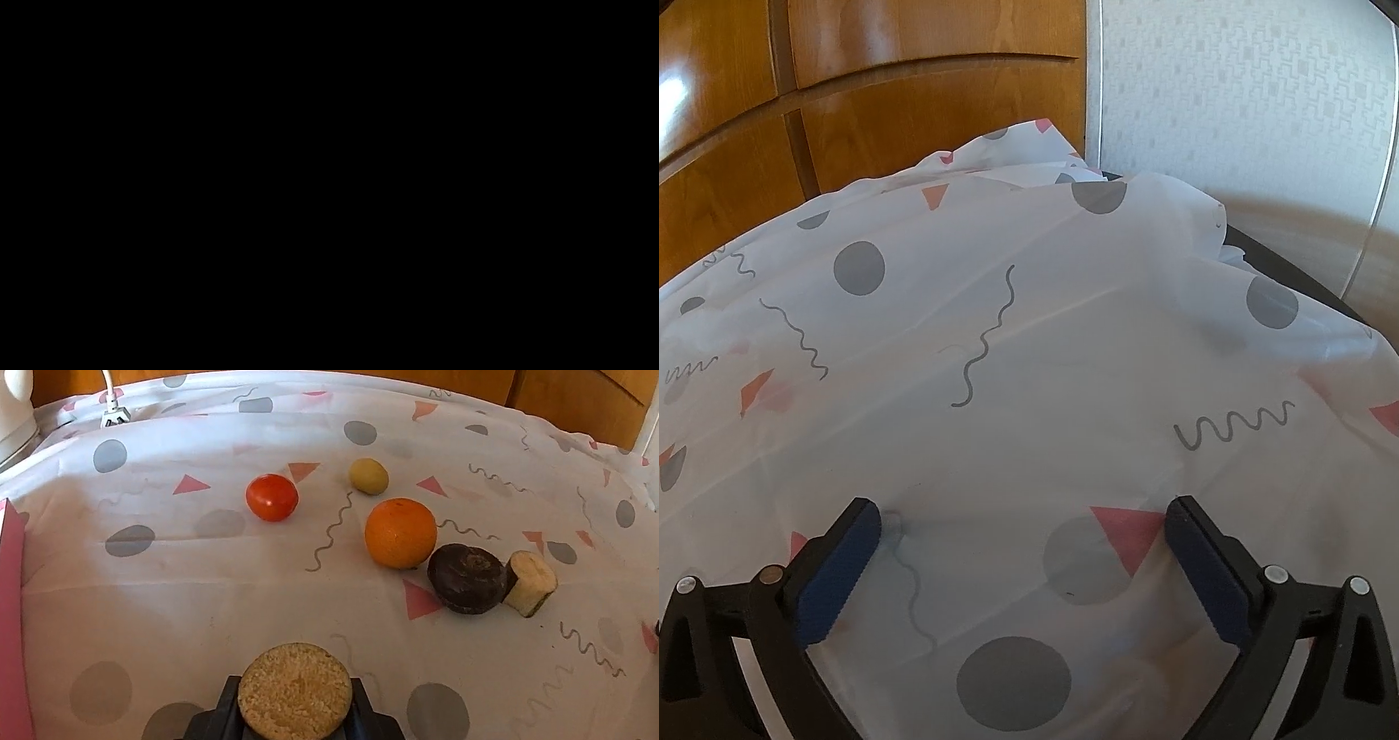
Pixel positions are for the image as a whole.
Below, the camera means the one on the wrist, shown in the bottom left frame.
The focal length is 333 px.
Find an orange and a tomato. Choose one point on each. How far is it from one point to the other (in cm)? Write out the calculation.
Orange: at (400, 531), depth ≈ 15.7 cm
Tomato: at (271, 496), depth ≈ 18.2 cm
Gap across the image ≈ 7.0 cm
Depth gap = 18.2 - 15.7 = 2.5 cm
Distance = √(gap across the image² + depth gap²) = √(7.0² + 2.5²) = 7.4 cm
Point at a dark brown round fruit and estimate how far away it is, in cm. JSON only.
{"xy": [467, 579], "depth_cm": 14.7}
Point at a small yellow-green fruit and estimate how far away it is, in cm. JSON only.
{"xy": [368, 475], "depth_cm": 21.0}
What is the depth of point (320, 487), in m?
0.22
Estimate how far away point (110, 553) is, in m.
0.17
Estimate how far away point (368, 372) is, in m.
0.35
